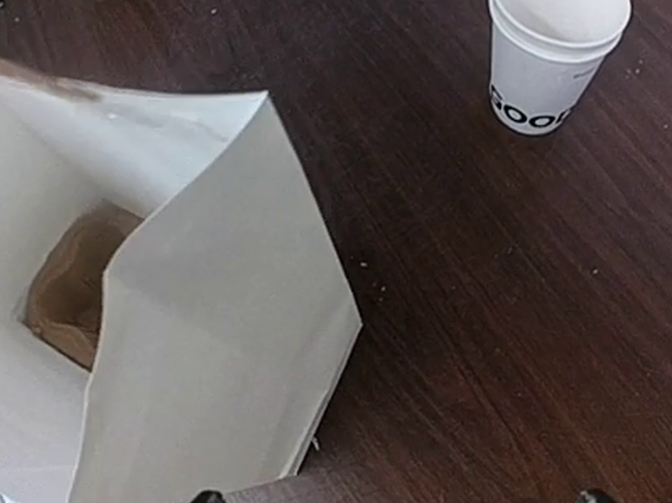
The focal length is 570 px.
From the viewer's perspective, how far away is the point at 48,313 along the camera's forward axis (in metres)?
0.324

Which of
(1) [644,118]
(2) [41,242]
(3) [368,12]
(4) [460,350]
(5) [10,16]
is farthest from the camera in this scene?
(5) [10,16]

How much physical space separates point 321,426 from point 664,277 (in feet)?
0.855

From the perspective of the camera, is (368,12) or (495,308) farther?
(368,12)

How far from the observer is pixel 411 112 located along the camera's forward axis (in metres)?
0.429

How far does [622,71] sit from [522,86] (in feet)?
0.460

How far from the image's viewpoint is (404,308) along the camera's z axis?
0.381 meters

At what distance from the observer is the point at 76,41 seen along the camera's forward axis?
0.503m

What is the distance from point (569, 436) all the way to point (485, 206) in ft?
0.559

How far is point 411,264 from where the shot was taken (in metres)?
0.391

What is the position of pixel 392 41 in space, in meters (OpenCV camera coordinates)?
(0.045, -0.175, 0.454)

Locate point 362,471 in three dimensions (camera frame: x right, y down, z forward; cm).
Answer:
(1.5, 14.1, 34.9)

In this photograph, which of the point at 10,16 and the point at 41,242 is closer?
the point at 41,242

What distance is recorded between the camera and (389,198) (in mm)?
409

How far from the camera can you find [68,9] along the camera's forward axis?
523mm

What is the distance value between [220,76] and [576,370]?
360 mm

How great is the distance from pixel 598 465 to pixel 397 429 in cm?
13.5

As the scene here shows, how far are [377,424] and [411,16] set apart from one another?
0.333 metres

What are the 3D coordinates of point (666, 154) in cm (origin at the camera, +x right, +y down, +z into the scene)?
(25.8, -7.4, 39.2)

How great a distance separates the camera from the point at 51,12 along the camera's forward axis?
1.725ft

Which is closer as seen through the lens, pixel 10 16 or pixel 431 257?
pixel 431 257

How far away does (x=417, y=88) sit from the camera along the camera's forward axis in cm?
43.6

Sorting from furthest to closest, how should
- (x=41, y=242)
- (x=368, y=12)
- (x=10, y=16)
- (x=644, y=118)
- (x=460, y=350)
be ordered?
1. (x=10, y=16)
2. (x=368, y=12)
3. (x=644, y=118)
4. (x=460, y=350)
5. (x=41, y=242)
